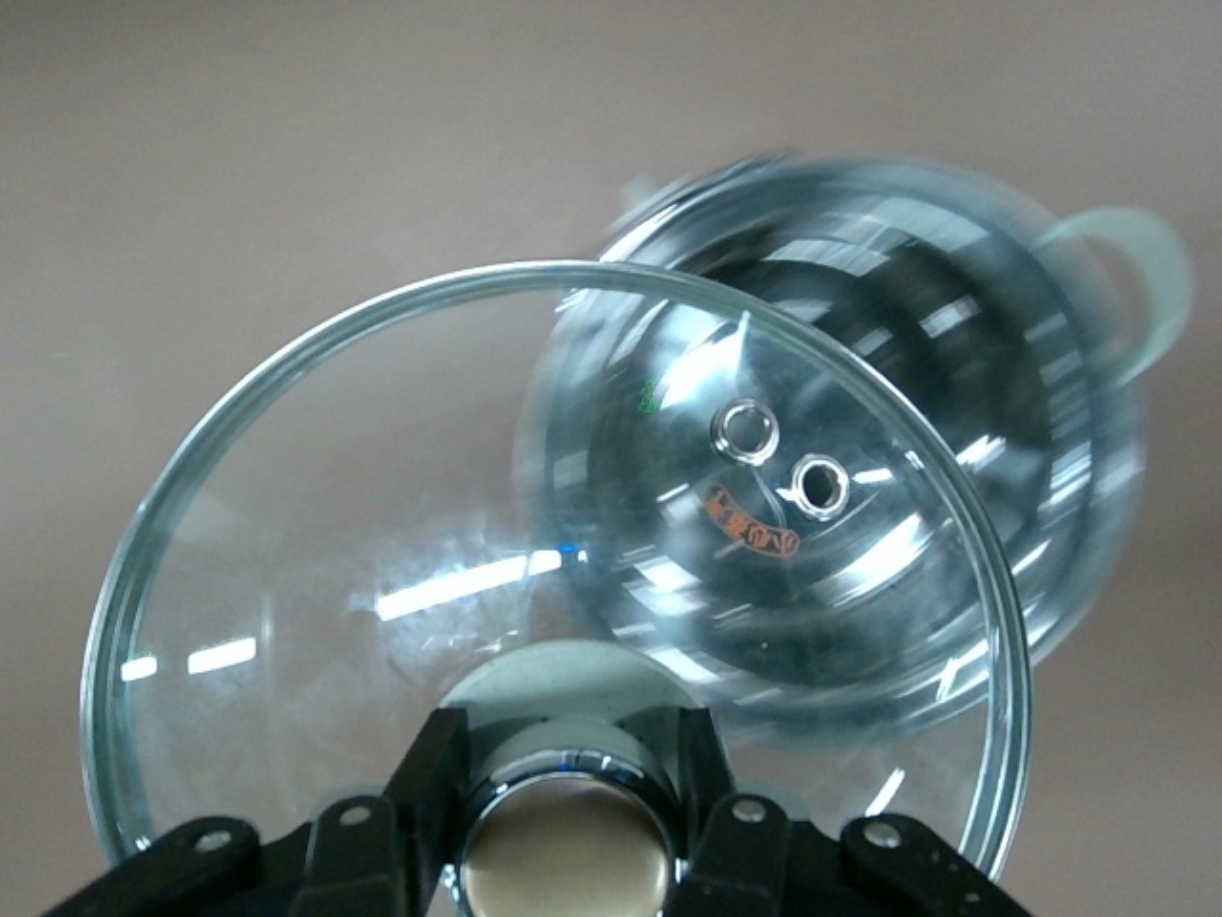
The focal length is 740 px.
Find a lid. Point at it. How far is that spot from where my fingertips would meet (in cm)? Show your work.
Where the fingertips would meet: pixel (570, 746), depth: about 16.4 cm
Lid: pixel (575, 411), depth: about 28.0 cm
Ahead = object depth - fingertip depth = 28.0 - 16.4 = 11.6 cm
Right of the fingertips: about -0.5 cm
Down from the fingertips: about -8.3 cm
Straight-line distance = sqrt(ahead^2 + right^2 + down^2) = sqrt(11.6^2 + (-0.5)^2 + (-8.3)^2) = 14.3 cm
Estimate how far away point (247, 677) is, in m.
0.220
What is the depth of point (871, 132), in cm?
38.5
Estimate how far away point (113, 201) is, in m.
0.403
